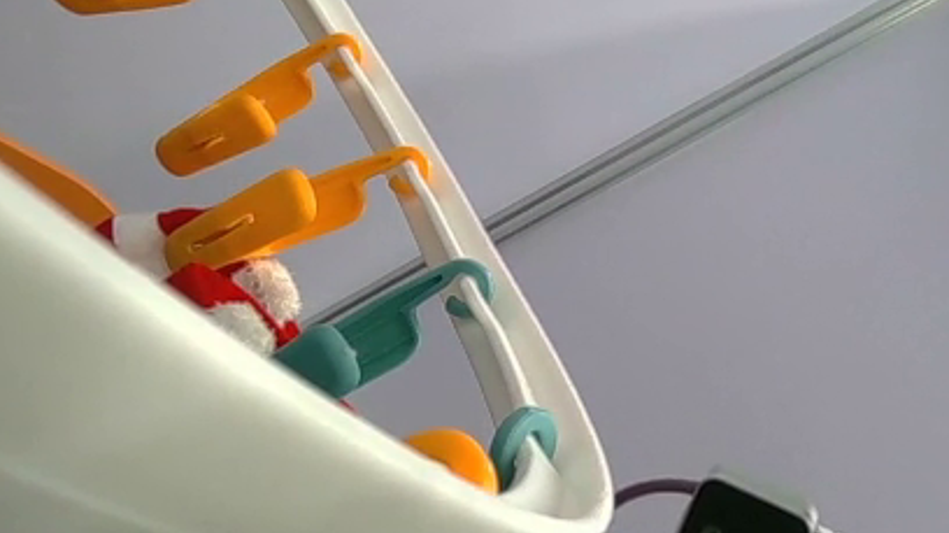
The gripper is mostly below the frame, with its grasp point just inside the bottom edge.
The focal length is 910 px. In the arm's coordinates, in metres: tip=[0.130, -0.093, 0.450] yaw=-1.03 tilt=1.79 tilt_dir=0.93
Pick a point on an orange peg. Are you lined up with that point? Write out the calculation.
Orange peg: at (275, 208)
Going straight down, the gripper lands at: (513, 514)
Offset right in the picture ≈ -0.057 m
Offset up in the picture ≈ 0.048 m
Picture right, in the arm's axes = (cos(yaw), sin(yaw)) = (cos(-1.03), sin(-1.03)) = (0.515, -0.857)
Picture up, in the arm's axes = (-sin(yaw), cos(yaw)) = (0.857, 0.515)
Move = offset right * picture right + offset up * picture up = -0.057 * (0.515, -0.857) + 0.048 * (0.857, 0.515) = (0.012, 0.074) m
Target = tip + move = (0.130, -0.093) + (0.012, 0.074) = (0.142, -0.019) m
Distance to move = sqrt(0.012^2 + 0.074^2) = 0.075 m
Lined up (within 0.02 m)? 0.075 >= 0.02, so no
